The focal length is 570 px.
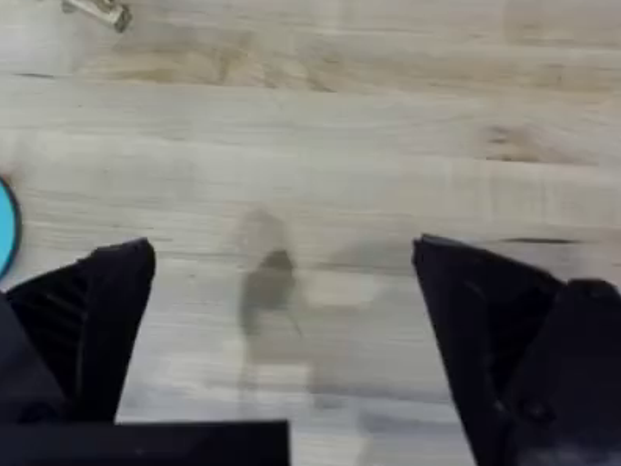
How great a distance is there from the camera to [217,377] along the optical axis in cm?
42.1

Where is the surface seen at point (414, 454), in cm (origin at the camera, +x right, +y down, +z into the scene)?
(7.3, 15.7, 41.8)

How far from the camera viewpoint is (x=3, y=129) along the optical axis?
43.5 centimetres

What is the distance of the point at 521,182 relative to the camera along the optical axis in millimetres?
435

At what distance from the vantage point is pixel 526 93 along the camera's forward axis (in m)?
0.440

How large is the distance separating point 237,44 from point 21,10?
0.179 metres

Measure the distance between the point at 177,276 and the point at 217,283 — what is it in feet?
0.098

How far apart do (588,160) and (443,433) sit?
0.746ft

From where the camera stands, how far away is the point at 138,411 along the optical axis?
0.419 m

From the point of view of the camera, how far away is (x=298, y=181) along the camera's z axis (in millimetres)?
433

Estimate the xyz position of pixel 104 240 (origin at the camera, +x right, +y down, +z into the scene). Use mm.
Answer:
(-157, 6, 428)

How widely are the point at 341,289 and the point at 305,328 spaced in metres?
0.039

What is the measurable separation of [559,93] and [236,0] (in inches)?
10.18

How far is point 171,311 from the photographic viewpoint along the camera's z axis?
425 millimetres

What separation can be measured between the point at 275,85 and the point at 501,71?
17.3cm

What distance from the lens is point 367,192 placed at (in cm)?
43.3

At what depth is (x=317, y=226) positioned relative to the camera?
431 mm

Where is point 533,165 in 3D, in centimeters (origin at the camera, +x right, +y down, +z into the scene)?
(16.6, -5.1, 43.6)
